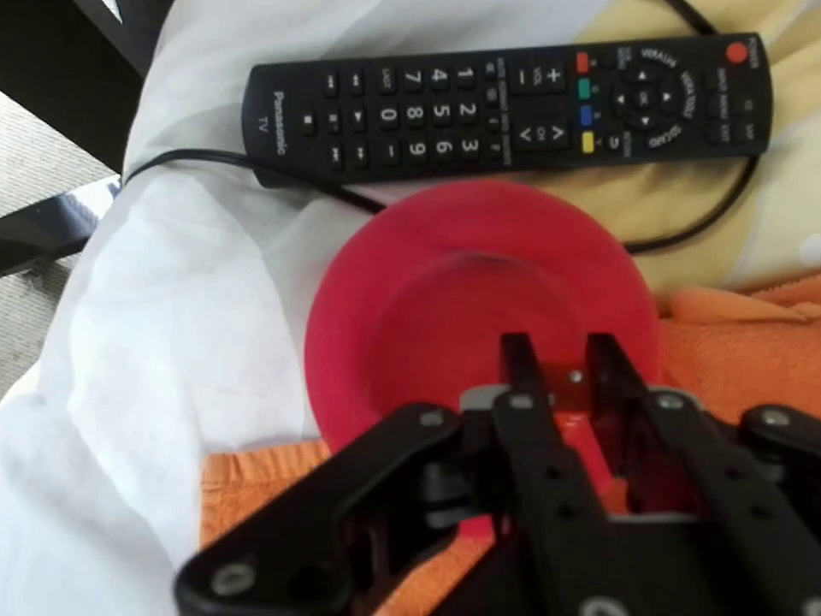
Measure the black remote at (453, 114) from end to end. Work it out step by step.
True span ≈ 21.4 cm
Edges: (243, 128), (771, 93)
Apparent span = √((771 - 243)² + (128 - 93)²) = 529 px
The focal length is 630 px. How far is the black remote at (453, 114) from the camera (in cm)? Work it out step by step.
Depth = focal length · true span / apparent span = 630 · 21.4 / 529 = 25.5 cm
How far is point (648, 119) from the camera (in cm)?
25.1
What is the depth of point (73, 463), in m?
0.244
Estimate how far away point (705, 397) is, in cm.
22.5
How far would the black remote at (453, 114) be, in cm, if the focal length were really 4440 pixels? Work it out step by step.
Depth = focal length · true span / apparent span = 4440 · 21.4 / 529 = 179.6 cm
